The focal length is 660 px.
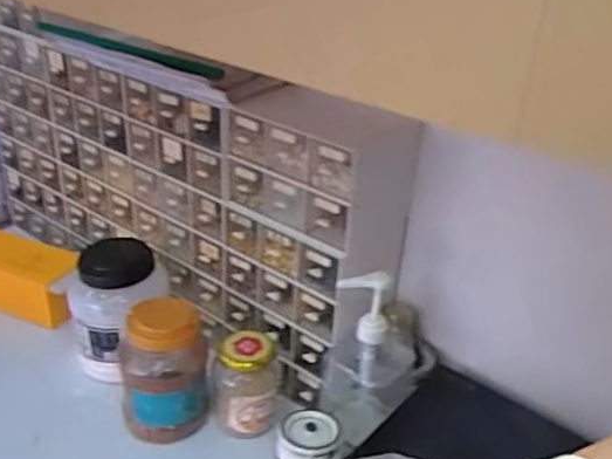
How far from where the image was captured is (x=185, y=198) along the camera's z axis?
1.120m

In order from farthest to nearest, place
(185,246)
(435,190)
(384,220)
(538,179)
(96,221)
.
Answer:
(96,221), (185,246), (384,220), (435,190), (538,179)

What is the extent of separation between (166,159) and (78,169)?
0.305 meters

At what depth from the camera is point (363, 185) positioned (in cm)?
100.6

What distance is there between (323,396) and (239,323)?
18.6cm

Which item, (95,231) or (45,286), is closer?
(45,286)

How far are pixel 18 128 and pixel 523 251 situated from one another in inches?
42.81

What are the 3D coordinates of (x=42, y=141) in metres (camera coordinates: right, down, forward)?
(-0.540, -0.181, 1.368)

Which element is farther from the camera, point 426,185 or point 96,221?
point 96,221

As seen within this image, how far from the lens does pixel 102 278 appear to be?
1.066 m

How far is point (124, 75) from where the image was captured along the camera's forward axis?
1074 mm

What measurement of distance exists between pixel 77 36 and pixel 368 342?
0.658 metres

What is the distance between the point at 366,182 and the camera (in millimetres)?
1001

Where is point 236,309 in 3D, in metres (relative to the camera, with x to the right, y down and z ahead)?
(-0.116, 0.135, 1.118)

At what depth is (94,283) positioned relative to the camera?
107.1cm

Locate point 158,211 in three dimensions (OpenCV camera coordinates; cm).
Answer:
(-26.2, -3.2, 118.2)

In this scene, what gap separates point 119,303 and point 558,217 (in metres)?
0.685

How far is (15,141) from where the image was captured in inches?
57.35

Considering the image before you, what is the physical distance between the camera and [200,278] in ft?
3.835

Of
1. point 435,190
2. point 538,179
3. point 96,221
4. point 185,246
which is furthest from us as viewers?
point 96,221

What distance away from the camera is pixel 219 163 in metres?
1.022

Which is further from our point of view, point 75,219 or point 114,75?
point 75,219

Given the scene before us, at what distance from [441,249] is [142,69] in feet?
1.760
